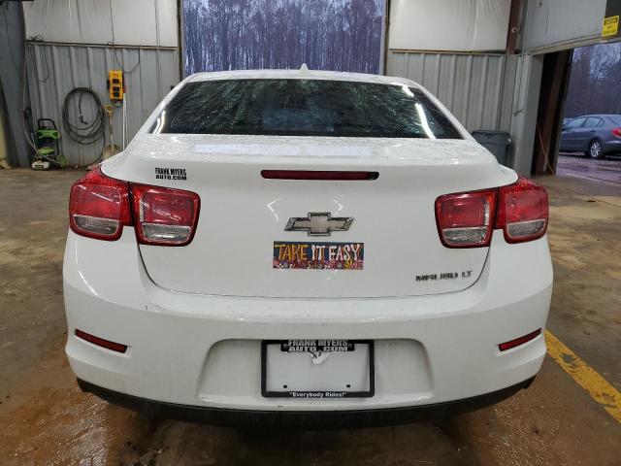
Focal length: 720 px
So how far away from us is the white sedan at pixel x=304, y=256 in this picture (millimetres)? I'd estimate 2297 millimetres.
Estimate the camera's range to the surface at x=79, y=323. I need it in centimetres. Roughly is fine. The depth is 241 centimetres.
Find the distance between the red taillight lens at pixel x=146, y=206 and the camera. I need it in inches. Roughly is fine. 91 inches, roughly.
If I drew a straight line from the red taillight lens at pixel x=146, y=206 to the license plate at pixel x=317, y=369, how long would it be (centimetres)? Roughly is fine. It comes to 77 centimetres.
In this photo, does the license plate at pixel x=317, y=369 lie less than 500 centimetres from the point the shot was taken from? Yes
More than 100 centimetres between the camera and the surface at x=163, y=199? Yes
